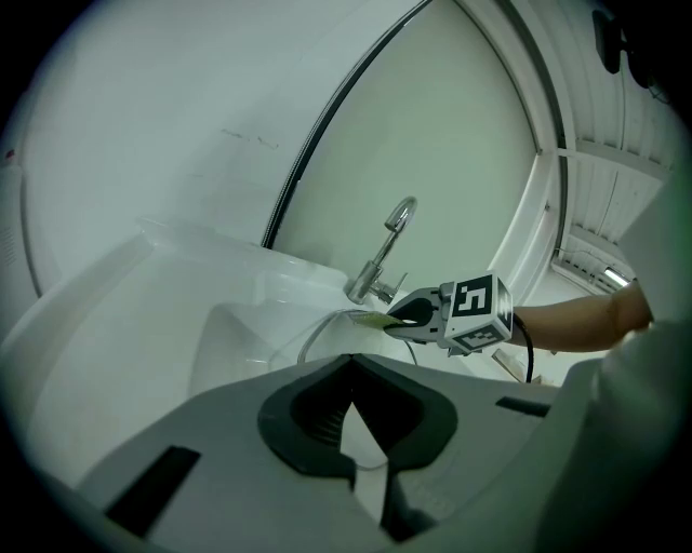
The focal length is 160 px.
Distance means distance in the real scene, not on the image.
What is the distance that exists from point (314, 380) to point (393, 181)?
61.4cm

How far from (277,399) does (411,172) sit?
27.33 inches

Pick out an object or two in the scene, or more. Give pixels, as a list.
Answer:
- lid (325, 329)

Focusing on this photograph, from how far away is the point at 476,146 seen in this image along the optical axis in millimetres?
572

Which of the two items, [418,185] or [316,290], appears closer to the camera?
[316,290]

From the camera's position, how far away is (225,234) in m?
0.28

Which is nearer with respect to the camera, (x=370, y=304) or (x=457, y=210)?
(x=370, y=304)

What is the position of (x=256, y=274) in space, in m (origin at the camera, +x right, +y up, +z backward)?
(-0.182, 0.001, -0.304)

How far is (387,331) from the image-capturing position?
279mm

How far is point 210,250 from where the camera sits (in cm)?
26.2

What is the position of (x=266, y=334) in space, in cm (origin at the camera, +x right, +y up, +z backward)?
(-15.0, -10.9, -27.5)

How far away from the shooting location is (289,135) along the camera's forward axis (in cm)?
24.4

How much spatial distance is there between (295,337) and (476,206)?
3.570ft

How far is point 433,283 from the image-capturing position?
0.88m

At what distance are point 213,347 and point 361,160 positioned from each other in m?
0.58

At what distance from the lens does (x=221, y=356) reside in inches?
7.39

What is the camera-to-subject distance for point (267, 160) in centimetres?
25.3

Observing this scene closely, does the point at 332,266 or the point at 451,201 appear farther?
the point at 451,201
